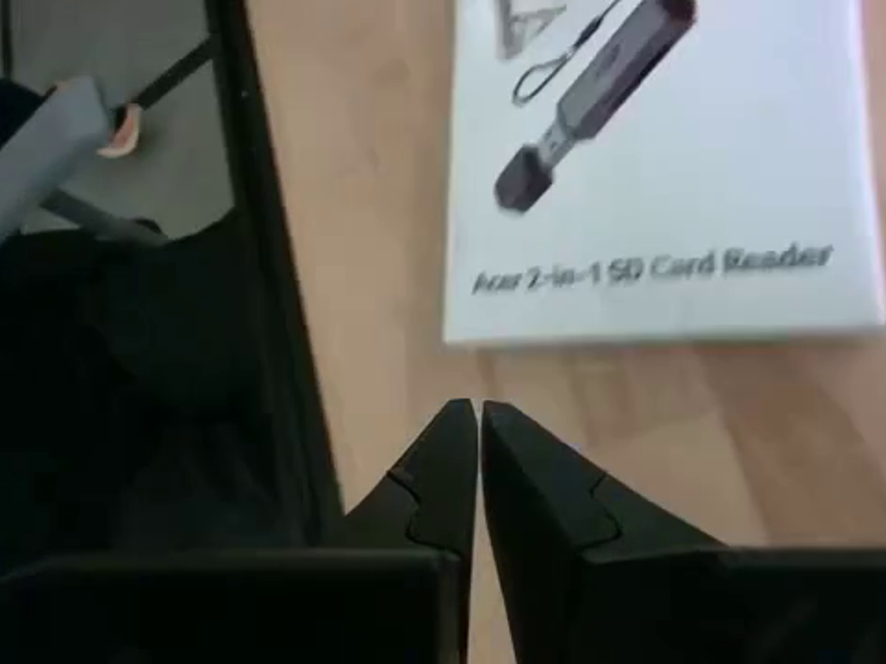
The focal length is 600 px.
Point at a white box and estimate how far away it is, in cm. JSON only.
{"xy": [731, 159], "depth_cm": 12.0}
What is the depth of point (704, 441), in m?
0.123
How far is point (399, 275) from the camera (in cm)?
16.8
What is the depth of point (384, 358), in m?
0.166
